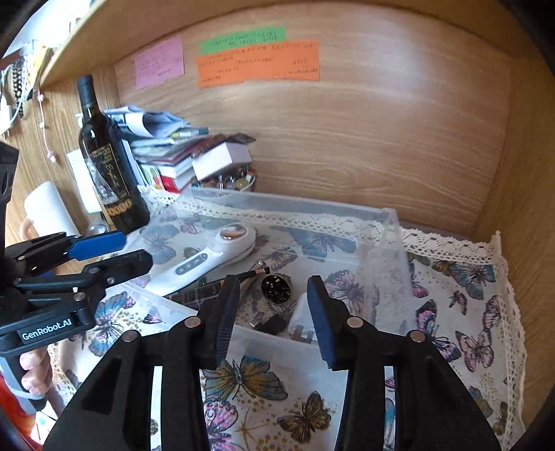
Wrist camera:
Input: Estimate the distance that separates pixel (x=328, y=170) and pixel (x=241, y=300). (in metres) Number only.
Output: 0.238
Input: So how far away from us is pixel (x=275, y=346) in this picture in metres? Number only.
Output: 0.114
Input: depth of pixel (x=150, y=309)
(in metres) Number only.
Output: 0.205
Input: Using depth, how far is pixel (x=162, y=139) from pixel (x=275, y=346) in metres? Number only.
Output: 0.326
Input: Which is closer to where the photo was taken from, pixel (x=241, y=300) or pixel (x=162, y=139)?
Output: pixel (x=241, y=300)
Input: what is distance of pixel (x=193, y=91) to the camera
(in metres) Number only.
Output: 0.310
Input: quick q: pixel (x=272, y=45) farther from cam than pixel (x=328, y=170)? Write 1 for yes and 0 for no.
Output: 0
